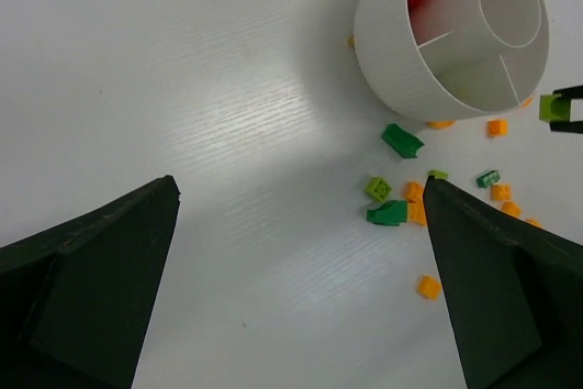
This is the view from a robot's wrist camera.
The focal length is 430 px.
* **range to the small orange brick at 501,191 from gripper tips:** 344 mm
